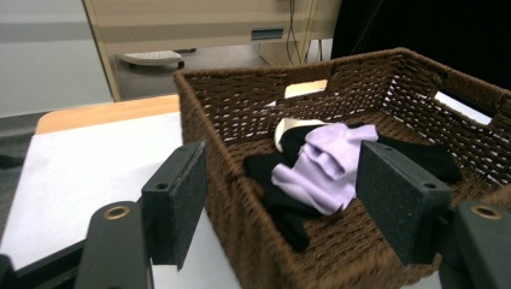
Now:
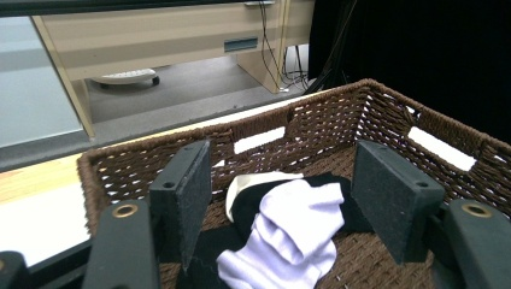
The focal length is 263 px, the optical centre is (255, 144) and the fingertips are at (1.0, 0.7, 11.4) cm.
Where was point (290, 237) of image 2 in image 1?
[334, 158]
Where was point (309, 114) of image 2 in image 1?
[348, 73]
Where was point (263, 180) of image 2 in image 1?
[306, 123]
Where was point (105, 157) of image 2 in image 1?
[190, 77]
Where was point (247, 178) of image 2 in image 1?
[292, 122]
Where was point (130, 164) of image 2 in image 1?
[207, 88]
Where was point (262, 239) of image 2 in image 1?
[309, 159]
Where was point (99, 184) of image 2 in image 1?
[195, 97]
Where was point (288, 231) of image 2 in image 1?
[333, 154]
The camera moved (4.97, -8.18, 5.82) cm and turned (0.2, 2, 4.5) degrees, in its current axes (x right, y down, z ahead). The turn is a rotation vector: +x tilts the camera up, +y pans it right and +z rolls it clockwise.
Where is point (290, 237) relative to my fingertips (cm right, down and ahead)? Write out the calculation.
In image 1: (334, 158)
Lens distortion: small
Without the rotation = (334, 158) rotated by (-0.2, -2, -4.5) degrees = (325, 153)
Disparity in y = 153 − 237 = -84 px
Pixels from centre = 153 − 144 = 9 px
Depth = (focal length × move down − pixels from centre × move ahead) ÷ disparity = (263 × (-8.18) − 9 × 5.82) ÷ (-84) = (-2151.34 − 52.38) ÷ (-84) = -2203.72 ÷ (-84) = 26.2 cm
Right of the camera = (x − centre x) × depth ÷ focal length = (290 − 255) × 26.2 ÷ 263 = 3.5 cm
Down from the camera = (y − centre y) × depth ÷ focal length = (237 − 144) × 26.2 ÷ 263 = 9.3 cm
Offset = (right, down, depth) − fingertips = (3.5, 9.3, 26.2) − (1.0, 0.7, 11.4) = (2.5, 8.6, 14.8) cm
Would the fingertips close on that exact spot? no
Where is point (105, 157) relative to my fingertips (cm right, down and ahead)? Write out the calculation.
In image 1: (190, 77)
Lens distortion: small
Without the rotation = (190, 77) rotated by (-0.2, -2, -4.5) degrees = (175, 83)
Disparity in y = 83 − 157 = -74 px
Pixels from centre = 83 − 144 = -61 px
Depth = (focal length × move down − pixels from centre × move ahead) ÷ disparity = (263 × (-8.18) − (-61) × 5.82) ÷ (-74) = (-2151.34 − (-355.02)) ÷ (-74) = -1796.32 ÷ (-74) = 24.3 cm
Right of the camera = (x − centre x) × depth ÷ focal length = (105 − 255) × 24.3 ÷ 263 = -13.9 cm
Down from the camera = (y − centre y) × depth ÷ focal length = (157 − 144) × 24.3 ÷ 263 = 1.2 cm
Offset = (right, down, depth) − fingertips = (-13.9, 1.2, 24.3) − (1.0, 0.7, 11.4) = (-14.9, 0.5, 12.9) cm
Would the fingertips close on that exact spot? no
